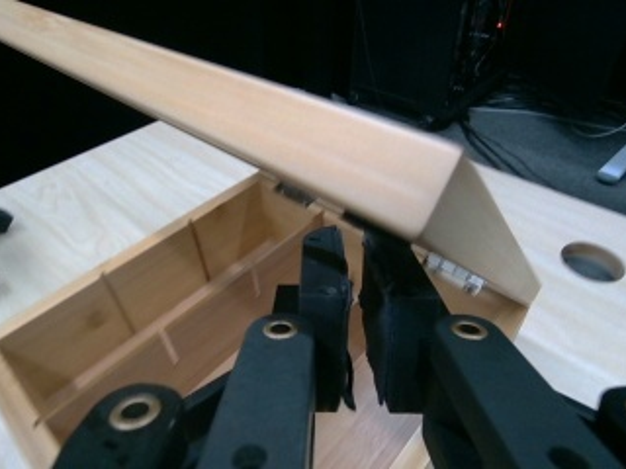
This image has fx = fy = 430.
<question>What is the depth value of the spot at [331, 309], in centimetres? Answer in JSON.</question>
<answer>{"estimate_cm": 7.7}</answer>
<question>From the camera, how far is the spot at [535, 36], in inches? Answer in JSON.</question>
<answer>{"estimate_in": 67.9}</answer>
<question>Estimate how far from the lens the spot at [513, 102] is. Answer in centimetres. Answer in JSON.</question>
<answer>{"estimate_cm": 186.4}</answer>
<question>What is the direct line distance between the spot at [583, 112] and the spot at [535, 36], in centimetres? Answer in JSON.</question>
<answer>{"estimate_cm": 37.0}</answer>
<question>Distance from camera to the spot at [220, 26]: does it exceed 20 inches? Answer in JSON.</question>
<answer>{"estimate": true}</answer>
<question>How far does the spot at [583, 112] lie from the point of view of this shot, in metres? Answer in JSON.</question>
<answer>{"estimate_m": 1.689}</answer>
